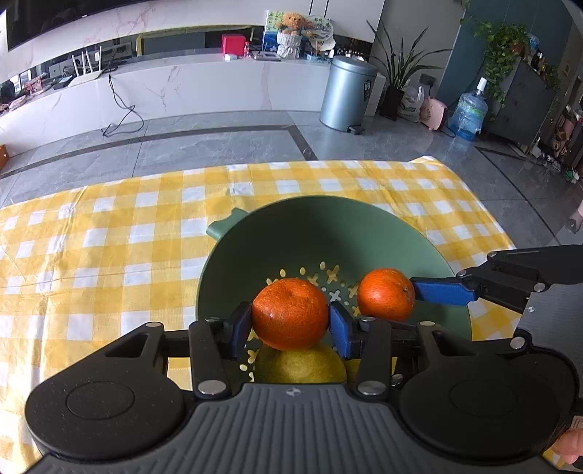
How far does the camera sit from pixel (217, 360), in cm?
7
Give me the depth of pixel (391, 66). I need it in cm.
147
Give an estimate of the distance between pixel (111, 160) and pixel (217, 131). I need it in cm.
54
How much depth separates pixel (70, 293) from pixel (111, 160), in cm?
79
Say the depth of pixel (199, 419). I need it in cm.
5
Can you tell how far pixel (217, 131) is from the camera, in cm?
123
Where along the depth axis is pixel (238, 38), counting from the camera, in cm?
119
